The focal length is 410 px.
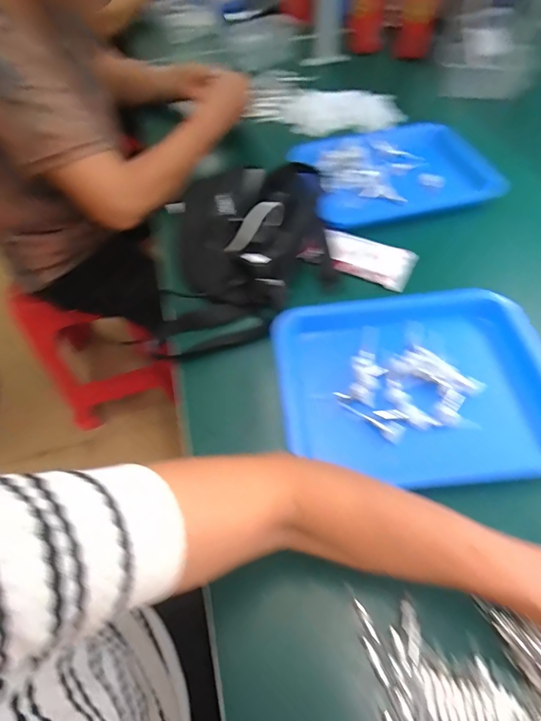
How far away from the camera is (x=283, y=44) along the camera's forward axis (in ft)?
3.661

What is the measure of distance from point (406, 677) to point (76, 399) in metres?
1.061

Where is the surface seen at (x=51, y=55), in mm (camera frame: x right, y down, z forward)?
(-343, -478, 637)

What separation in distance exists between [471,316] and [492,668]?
1.093ft

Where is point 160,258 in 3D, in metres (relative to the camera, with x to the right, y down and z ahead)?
(-0.160, -0.148, 0.592)

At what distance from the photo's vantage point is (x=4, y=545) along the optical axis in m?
0.158

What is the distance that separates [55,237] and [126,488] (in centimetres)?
71.0

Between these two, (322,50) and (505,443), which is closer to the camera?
(505,443)

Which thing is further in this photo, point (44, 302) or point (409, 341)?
point (44, 302)

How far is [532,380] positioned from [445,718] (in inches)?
12.11

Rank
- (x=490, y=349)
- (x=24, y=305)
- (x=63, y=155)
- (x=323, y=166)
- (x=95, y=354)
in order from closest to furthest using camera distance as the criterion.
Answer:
1. (x=490, y=349)
2. (x=63, y=155)
3. (x=323, y=166)
4. (x=24, y=305)
5. (x=95, y=354)

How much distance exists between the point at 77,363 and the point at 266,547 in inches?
55.49

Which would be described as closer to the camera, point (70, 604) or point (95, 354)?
point (70, 604)

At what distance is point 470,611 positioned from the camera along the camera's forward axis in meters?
0.330

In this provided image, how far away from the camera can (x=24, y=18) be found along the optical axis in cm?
60.9

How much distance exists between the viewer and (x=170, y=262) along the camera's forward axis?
0.578 metres

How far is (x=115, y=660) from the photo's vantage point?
0.991ft

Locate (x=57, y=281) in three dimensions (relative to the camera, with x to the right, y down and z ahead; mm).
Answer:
(-424, -158, 811)

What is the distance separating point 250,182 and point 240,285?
0.647 feet

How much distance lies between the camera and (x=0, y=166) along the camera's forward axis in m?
0.687

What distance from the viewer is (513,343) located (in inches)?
17.41

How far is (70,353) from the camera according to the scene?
1.452 meters

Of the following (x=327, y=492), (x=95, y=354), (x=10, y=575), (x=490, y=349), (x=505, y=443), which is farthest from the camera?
(x=95, y=354)
